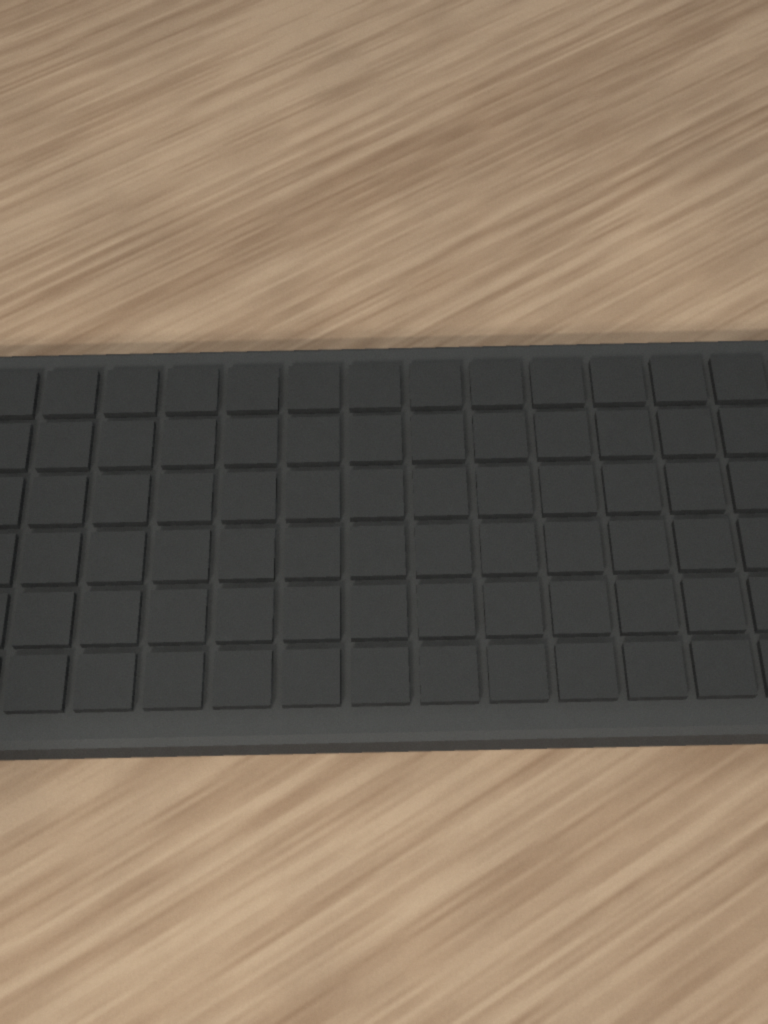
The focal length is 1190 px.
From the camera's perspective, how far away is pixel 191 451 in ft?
1.189

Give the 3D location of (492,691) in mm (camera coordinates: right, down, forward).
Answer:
(30, 49, 327)

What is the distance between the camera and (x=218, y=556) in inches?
13.76

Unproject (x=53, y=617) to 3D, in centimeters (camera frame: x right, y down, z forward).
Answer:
(-9.4, 3.0, 33.8)

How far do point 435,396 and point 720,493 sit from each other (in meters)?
0.091

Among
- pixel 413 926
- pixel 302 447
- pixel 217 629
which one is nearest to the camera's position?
pixel 413 926

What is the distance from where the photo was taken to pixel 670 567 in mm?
347

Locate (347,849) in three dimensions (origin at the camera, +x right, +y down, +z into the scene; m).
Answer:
(-0.010, 0.092, 0.324)

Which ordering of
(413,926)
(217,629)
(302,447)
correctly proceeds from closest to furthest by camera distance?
(413,926) < (217,629) < (302,447)

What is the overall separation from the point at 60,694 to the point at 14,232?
0.600 ft

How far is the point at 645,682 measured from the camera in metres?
0.327

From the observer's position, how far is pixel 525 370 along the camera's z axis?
378 millimetres

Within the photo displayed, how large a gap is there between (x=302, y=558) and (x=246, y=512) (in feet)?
0.075

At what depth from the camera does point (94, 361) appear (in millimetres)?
381

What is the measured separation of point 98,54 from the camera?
18.27 inches

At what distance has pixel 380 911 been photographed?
12.47 inches

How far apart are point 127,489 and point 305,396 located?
0.062 meters

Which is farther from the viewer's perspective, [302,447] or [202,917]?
[302,447]

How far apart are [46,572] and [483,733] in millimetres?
133

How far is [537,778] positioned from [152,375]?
0.170 m

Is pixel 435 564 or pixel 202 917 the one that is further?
pixel 435 564

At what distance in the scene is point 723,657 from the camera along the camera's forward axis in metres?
0.331

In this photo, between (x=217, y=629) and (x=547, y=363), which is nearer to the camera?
(x=217, y=629)
